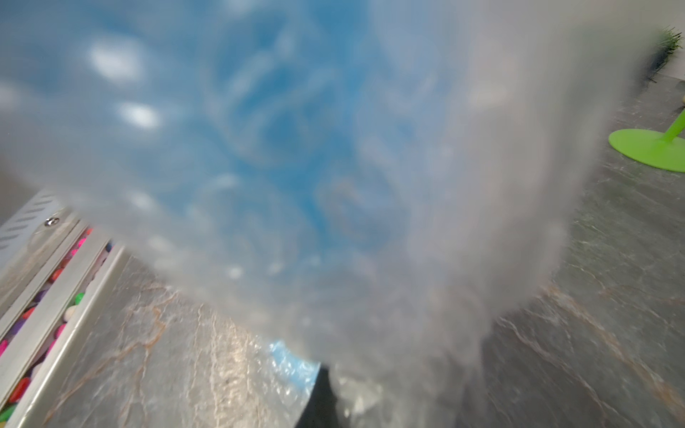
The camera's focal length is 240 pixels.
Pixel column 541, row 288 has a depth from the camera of 148 millimeters.
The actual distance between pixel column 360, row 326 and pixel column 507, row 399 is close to 81 millimeters.
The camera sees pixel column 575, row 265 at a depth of 157 millimeters.
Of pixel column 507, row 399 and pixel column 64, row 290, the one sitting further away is pixel column 64, row 290.
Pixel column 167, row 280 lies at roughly 170 millimeters from the camera.
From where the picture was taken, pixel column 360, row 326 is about 98 millimeters away.
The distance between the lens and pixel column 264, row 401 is 118 millimeters.
